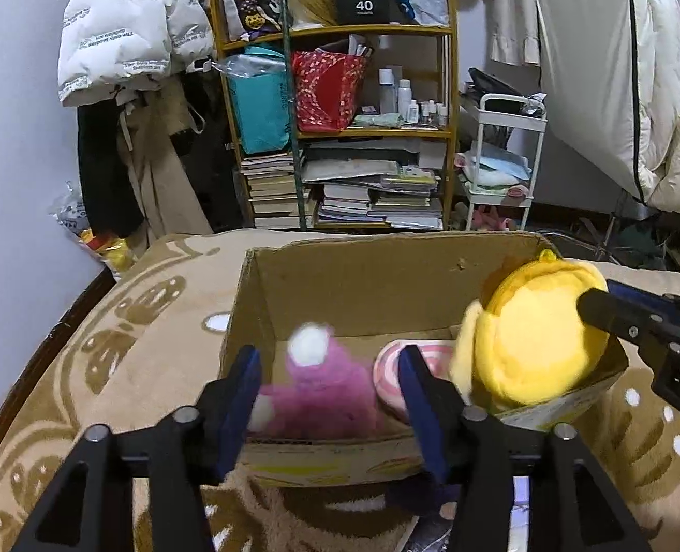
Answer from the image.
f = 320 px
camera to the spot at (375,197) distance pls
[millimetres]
1057 millimetres
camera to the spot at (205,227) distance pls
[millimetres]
1005 millimetres
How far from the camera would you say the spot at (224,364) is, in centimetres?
15.1 centimetres
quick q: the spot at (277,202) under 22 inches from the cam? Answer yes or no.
no
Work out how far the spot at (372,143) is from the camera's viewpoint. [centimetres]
94.6 centimetres
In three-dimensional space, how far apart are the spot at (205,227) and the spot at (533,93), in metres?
1.301 metres
